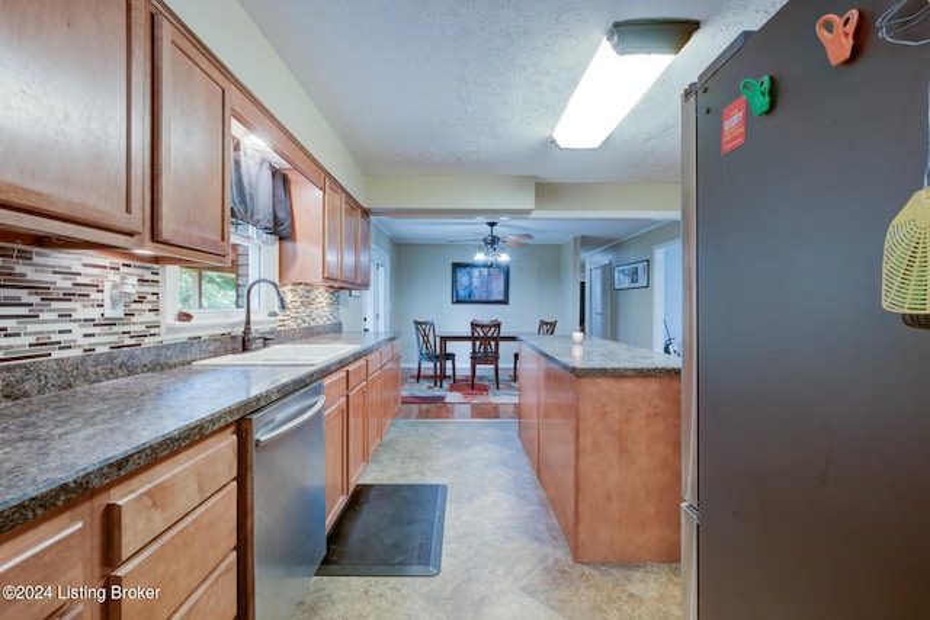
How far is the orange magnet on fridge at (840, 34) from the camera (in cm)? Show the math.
Edges: (834, 13), (834, 67)
Real size ≈ 7.4 cm
Size in pixels = 67 - 13 = 54 px
Focal length ≈ 400 px
Depth = focal length × real size / size in pixels = 400 × 7.4 / 54 = 54.8 cm
